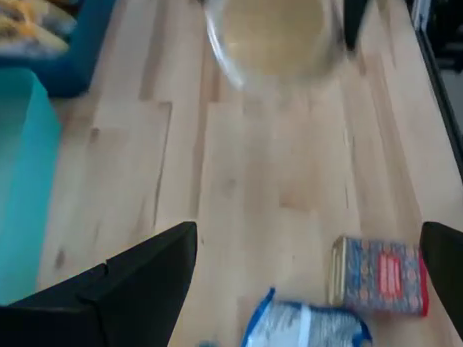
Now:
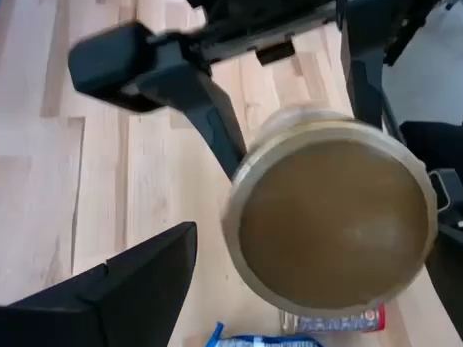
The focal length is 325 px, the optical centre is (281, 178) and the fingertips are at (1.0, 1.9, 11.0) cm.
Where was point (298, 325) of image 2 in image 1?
[344, 299]
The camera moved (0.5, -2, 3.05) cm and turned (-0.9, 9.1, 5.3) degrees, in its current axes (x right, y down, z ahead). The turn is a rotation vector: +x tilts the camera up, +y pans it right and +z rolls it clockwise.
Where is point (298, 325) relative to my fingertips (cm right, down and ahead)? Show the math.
Same point in image 1: (344, 299)
Lens distortion: small
Corrected for the turn = (344, 299) rotated by (0.9, -9.1, -5.3) degrees = (302, 287)
Parallax in y = 287 − 325 = -38 px
Pixels from centre = 287 − 178 = 109 px
Depth = (focal length × move down − pixels from centre × move ahead) / parallax = (325 × (-2) − 109 × 3.05) / (-38) = (-650 − 332.45) / (-38) = -982.45 / (-38) = 25.9 cm
Right of the camera = (x − centre x) × depth / focal length = (298 − 281) × 25.9 / 325 = 1.4 cm
Down from the camera = (y − centre y) × depth / focal length = (325 − 178) × 25.9 / 325 = 11.7 cm
Offset = (right, down, depth) − fingertips = (1.4, 11.7, 25.9) − (1.0, 1.9, 11.0) = (0.4, 9.8, 14.9) cm
Between the fingers? no
